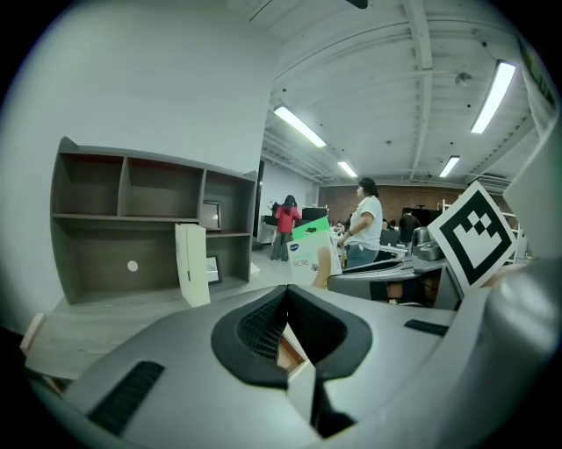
[request] closer to camera: the box at (308, 246) or the spot at pixel (389, 288)? Tell me briefly.
[reply] The spot at pixel (389, 288) is closer.
[request] Less than 100 cm from the camera: is that where the spot at pixel (248, 132) is?
[reply] Yes.
[request] Let me know the depth of the spot at pixel (204, 119). Tell me briefly.
[reply] Roughly 51.4 cm.
[request] I'd like the distance from the camera to the spot at pixel (306, 302). Tell me briefly.
[reply] Estimated at 8.2 cm.
[request] Where along the depth axis is the spot at pixel (262, 245), counting from the camera? Tell me briefly.
[reply] I'd say 390.7 cm.
[request] How far do you reckon the spot at pixel (262, 245) is from the box at (308, 246)? Tell me briefly.
[reply] My estimate is 383.2 cm.
[request] Give an estimate of the distance between the spot at pixel (389, 288) and the spot at pixel (204, 119). Tell me briefly.
[reply] 87.2 cm
[request] How far into the scene is the spot at pixel (398, 174), counting from the camera? Tell me briefly.
[reply] I'd say 349.9 cm.
